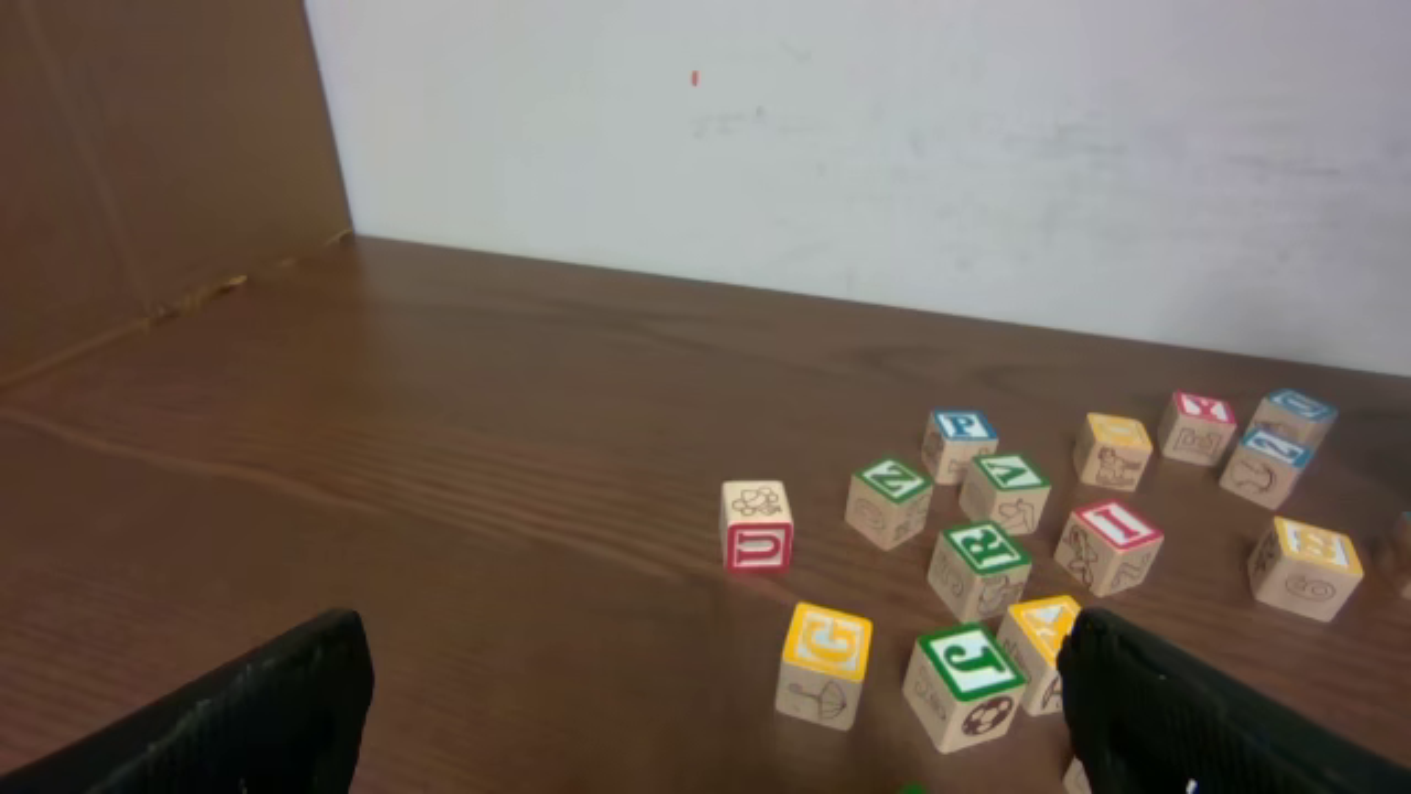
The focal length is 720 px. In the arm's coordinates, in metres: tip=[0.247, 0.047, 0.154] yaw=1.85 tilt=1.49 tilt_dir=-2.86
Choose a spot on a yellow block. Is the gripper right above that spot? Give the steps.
Yellow block: pixel (830, 636)
Going straight down, the gripper lands: below the picture
Error right in the picture ≈ 0.052 m
Error up in the picture ≈ 0.119 m
Picture right, in the arm's axes = (cos(yaw), sin(yaw)) = (cos(1.85), sin(1.85)) = (-0.276, 0.961)
Picture up, in the arm's axes = (-sin(yaw), cos(yaw)) = (-0.961, -0.276)
Move = error right × picture right + error up × picture up = 0.052 × (-0.276, 0.961) + 0.119 × (-0.961, -0.276) = (-0.129, 0.017) m
Goal = tip + move = (0.247, 0.047) + (-0.129, 0.017) = (0.118, 0.064) m
Distance to move = √((-0.129)² + 0.017²) = 0.130 m
Lined up (within 0.02 m)? 0.130 ≥ 0.02, so no
